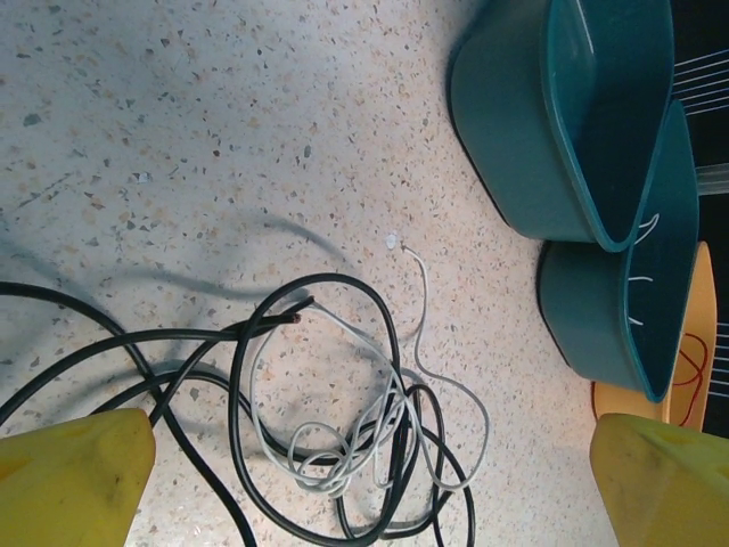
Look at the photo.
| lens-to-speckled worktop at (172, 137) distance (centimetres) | 14.8 |
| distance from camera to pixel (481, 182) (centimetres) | 28.1 |
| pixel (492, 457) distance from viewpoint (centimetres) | 29.9 |
